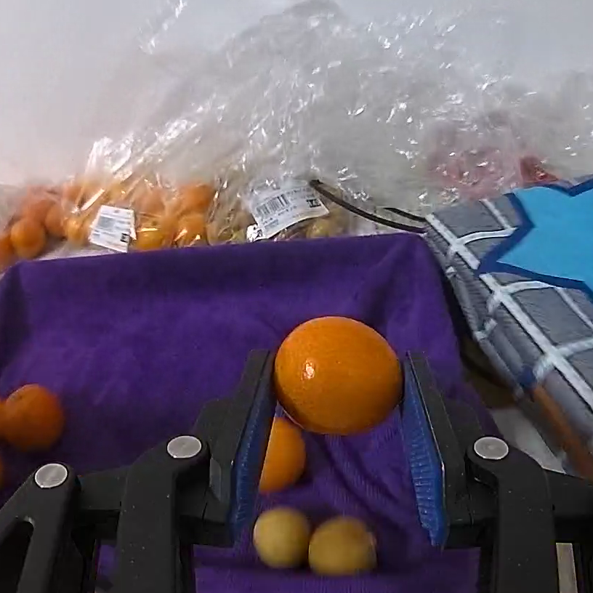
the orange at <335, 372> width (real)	1.2 inches
